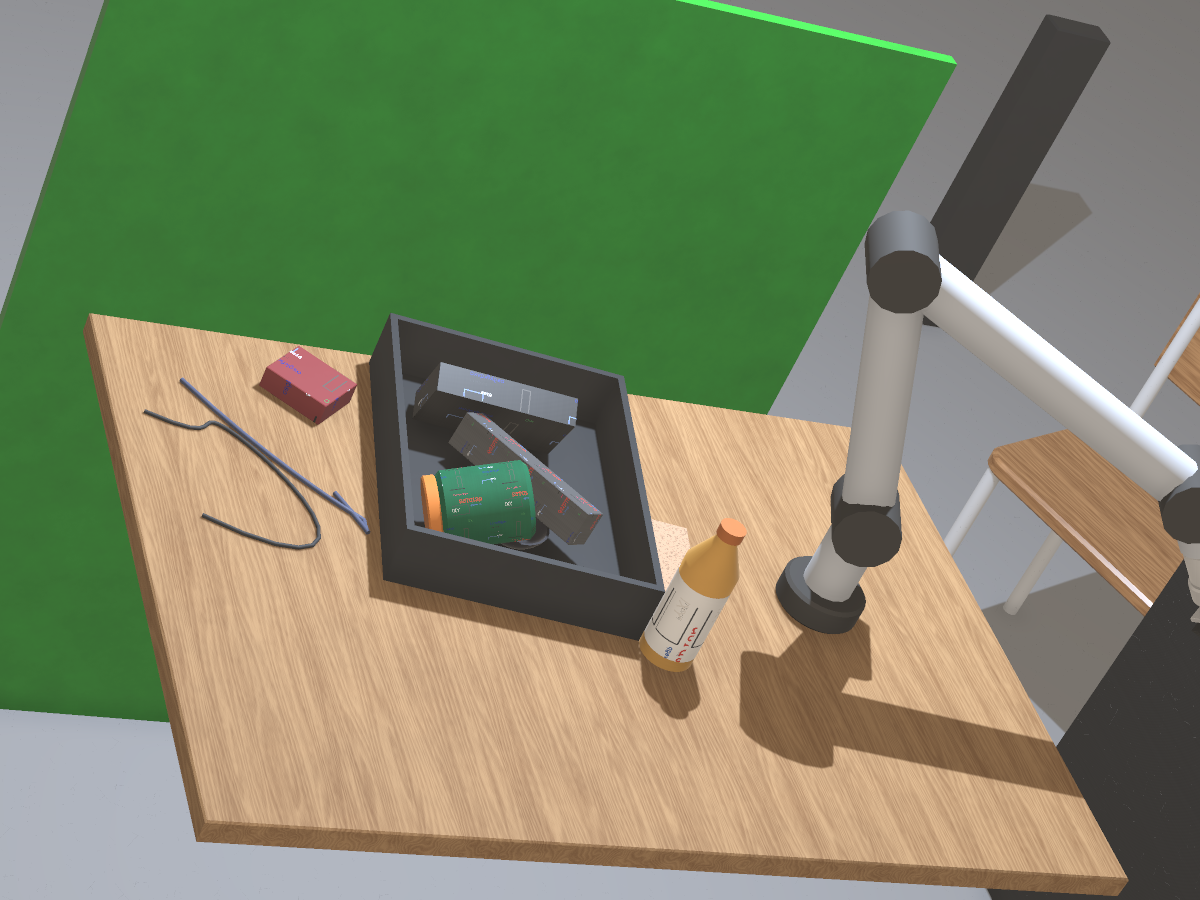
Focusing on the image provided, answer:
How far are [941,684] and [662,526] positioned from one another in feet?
1.235

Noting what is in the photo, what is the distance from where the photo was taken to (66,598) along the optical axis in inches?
144.79

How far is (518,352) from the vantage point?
318.3cm

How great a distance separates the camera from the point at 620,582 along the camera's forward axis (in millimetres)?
2903

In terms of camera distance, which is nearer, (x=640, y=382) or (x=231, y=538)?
(x=231, y=538)

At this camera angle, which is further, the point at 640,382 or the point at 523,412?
the point at 640,382

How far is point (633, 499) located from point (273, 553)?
0.454 m

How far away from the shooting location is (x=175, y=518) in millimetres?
2809

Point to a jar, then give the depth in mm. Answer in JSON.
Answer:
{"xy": [481, 502], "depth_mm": 2885}

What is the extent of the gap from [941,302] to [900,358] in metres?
0.083

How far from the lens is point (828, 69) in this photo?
3444 mm

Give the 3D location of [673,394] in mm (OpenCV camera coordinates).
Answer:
(103, -78, 3745)

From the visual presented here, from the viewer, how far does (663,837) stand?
2718 millimetres

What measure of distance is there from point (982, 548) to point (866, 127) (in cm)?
178.1

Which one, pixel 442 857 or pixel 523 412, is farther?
pixel 442 857

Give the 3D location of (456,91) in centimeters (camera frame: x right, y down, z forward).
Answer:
(-17.8, -44.4, 330.4)

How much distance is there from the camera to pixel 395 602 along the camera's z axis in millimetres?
2844

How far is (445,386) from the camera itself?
305.0 cm
